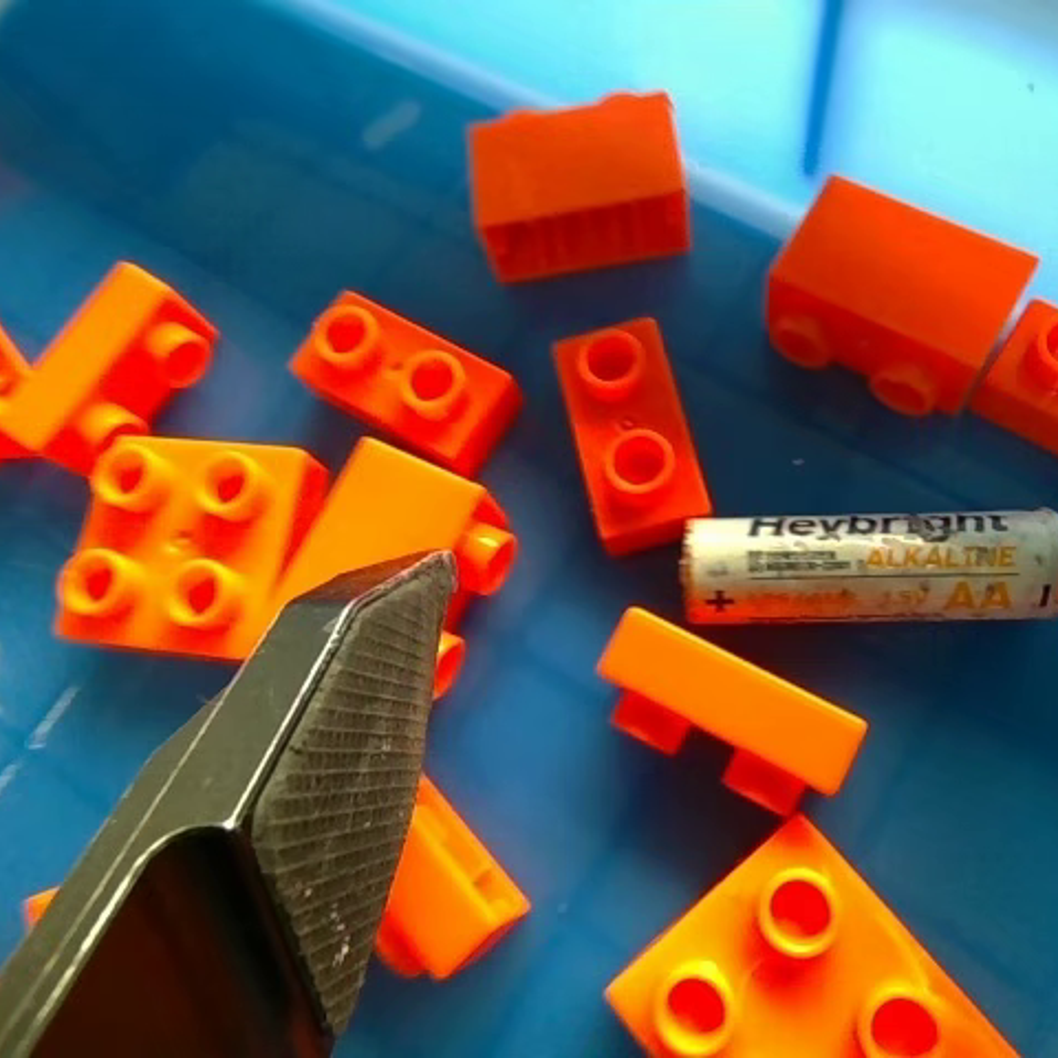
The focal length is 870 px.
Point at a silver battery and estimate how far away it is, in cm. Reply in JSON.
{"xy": [964, 563], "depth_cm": 11.3}
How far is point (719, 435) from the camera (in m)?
0.14
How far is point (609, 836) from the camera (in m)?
0.12
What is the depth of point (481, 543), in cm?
12.3
